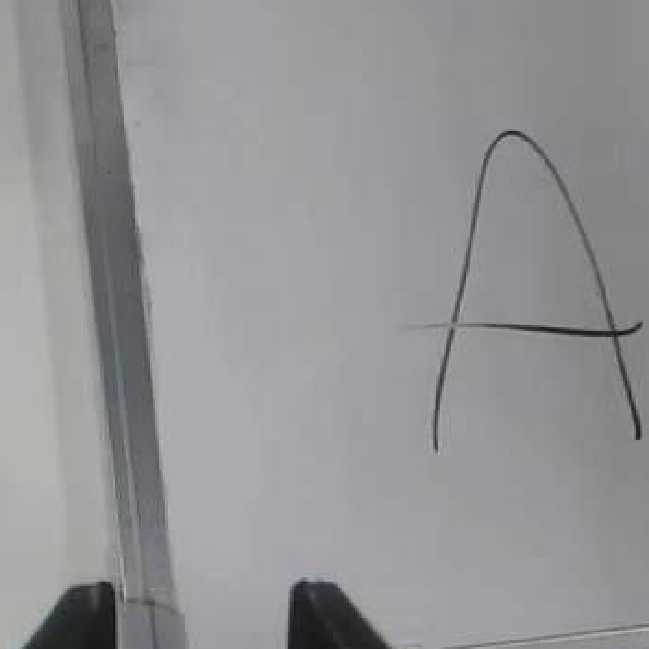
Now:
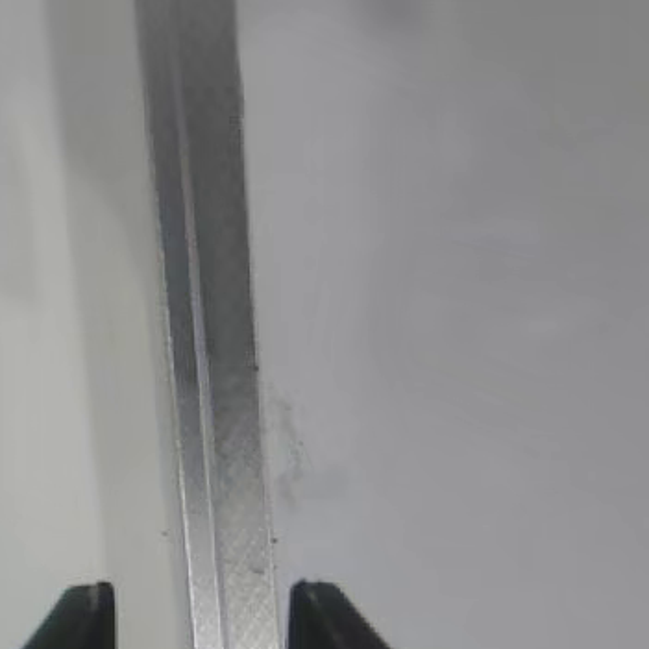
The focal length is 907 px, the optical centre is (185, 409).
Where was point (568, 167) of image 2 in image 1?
out of view
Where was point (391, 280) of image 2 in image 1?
out of view
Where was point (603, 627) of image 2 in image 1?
[325, 115]
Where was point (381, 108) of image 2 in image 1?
out of view
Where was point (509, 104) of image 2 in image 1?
out of view
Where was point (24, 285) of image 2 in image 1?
out of view
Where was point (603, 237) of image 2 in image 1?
out of view
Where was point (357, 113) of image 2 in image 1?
out of view
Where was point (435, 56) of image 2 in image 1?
out of view
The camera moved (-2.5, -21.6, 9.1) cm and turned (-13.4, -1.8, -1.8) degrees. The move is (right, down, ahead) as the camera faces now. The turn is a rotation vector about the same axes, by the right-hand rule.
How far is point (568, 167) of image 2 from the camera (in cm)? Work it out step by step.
In image 1: out of view, so can't triangulate
Estimated depth ~ 17.1 cm
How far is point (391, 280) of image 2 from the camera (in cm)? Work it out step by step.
In image 1: out of view, so can't triangulate
Estimated depth ~ 17.5 cm
